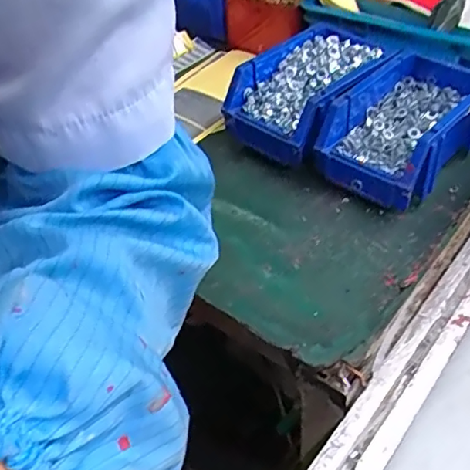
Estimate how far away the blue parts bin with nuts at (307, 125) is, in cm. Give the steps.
Edges: (345, 30), (243, 144)
Physical span ≈ 15.4 cm
Span in the image = √((345 - 243)² + (144 - 30)²) = 153 px
Focal length ≈ 560 px
Depth = focal length · physical span / span in the image = 560 · 15.4 / 153 = 56.4 cm
